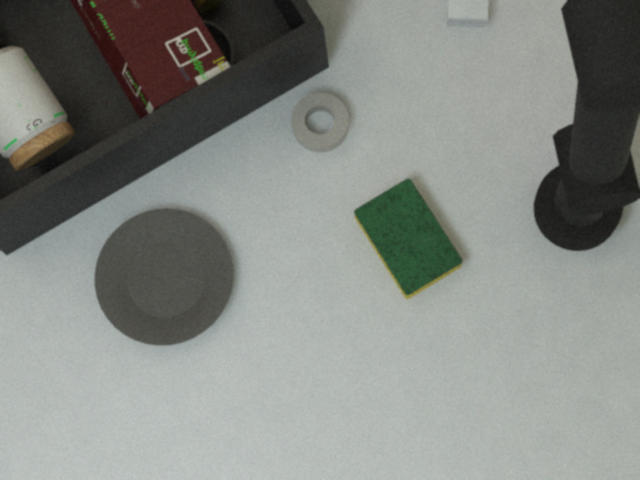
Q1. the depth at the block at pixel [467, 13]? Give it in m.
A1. 1.60

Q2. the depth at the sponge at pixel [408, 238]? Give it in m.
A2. 1.54

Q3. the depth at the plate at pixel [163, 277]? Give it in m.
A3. 1.57

